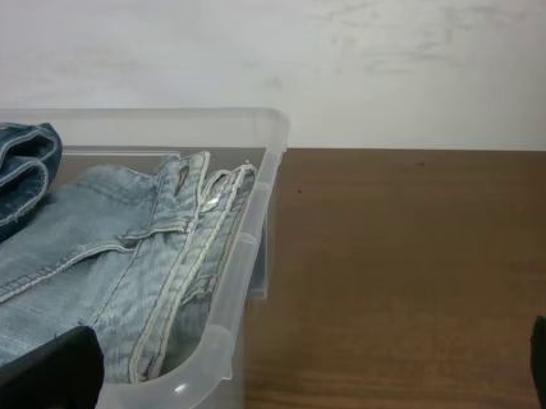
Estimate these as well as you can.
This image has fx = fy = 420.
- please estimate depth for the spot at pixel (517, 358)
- 11.2 inches
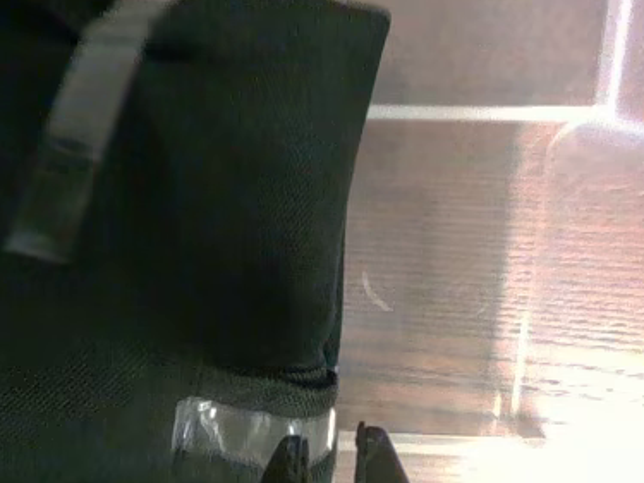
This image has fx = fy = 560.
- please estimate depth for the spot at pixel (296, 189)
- 4.5 inches
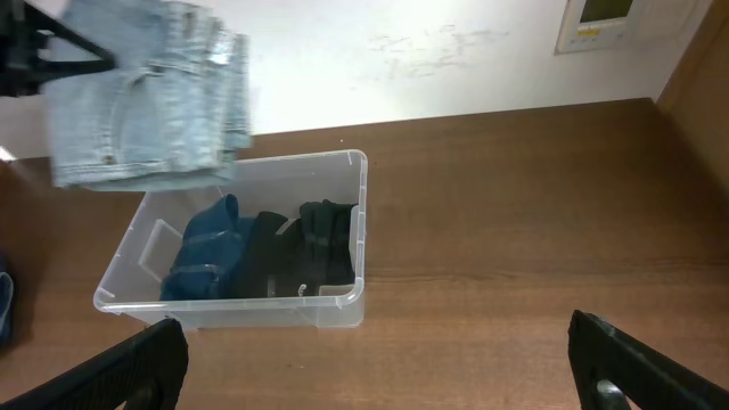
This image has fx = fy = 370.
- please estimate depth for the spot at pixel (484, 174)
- 28.9 inches
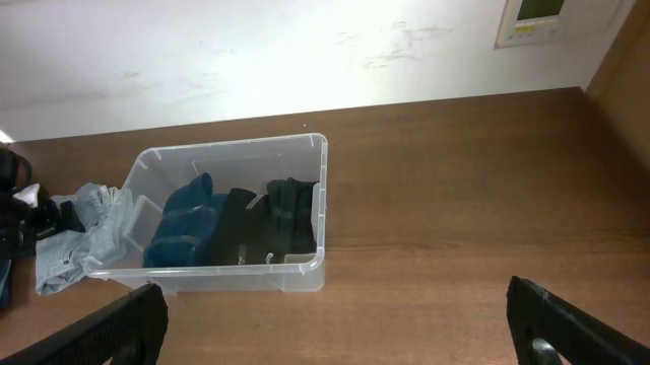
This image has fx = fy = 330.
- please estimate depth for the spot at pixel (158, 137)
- 36.1 inches
